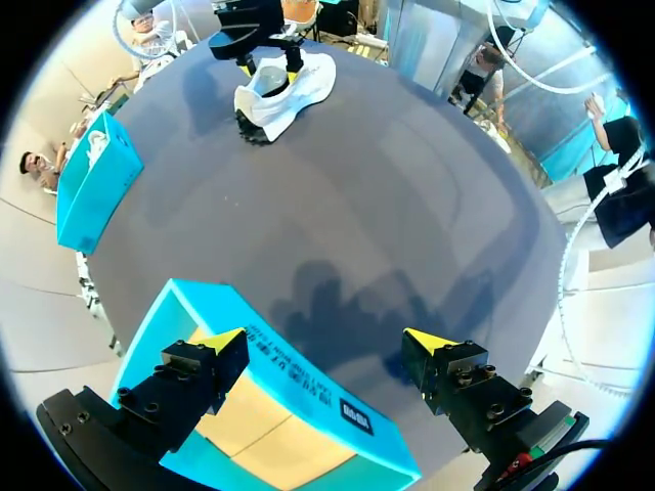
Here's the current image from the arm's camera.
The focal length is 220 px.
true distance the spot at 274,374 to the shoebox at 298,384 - 3.5 cm
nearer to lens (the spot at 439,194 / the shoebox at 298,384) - the shoebox at 298,384
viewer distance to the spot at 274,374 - 18.9 cm
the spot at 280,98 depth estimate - 31.2 cm
